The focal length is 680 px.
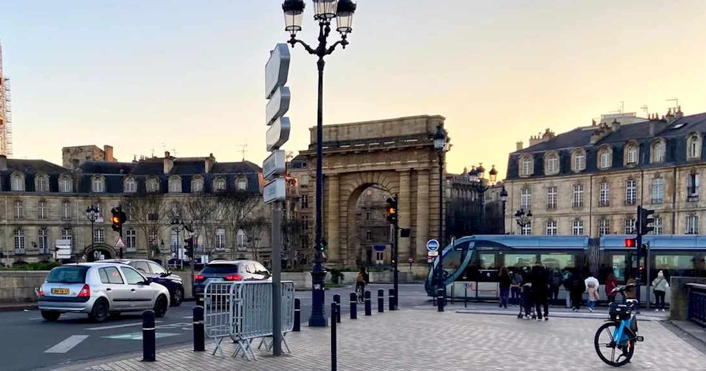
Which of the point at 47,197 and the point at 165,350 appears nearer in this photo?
the point at 165,350

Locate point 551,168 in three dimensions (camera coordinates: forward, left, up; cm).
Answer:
(6691, -1944, 163)

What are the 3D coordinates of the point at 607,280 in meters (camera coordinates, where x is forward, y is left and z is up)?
(22.63, -8.40, -3.15)

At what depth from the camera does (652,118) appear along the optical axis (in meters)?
64.2

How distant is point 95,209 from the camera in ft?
149

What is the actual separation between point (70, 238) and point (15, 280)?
5614 centimetres

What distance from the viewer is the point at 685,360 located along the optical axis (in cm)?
1180

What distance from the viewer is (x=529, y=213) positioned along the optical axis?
178 feet

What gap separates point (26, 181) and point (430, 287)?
184 ft

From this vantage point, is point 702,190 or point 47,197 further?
point 47,197

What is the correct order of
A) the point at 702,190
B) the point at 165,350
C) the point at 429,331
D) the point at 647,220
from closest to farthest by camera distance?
the point at 165,350, the point at 429,331, the point at 647,220, the point at 702,190

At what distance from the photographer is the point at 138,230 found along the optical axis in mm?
76640

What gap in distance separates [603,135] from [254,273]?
165ft

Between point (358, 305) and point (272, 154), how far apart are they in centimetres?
1684

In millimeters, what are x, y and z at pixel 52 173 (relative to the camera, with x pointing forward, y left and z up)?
(73770, 33077, 1339)

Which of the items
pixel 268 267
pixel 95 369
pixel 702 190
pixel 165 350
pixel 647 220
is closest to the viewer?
pixel 95 369

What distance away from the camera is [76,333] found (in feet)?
46.5

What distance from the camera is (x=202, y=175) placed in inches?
3056

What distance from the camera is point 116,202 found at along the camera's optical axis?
75701mm

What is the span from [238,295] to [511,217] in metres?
63.3

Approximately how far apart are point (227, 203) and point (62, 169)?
20.6m

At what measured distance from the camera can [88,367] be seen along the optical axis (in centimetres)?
990

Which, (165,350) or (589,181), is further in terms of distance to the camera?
(589,181)
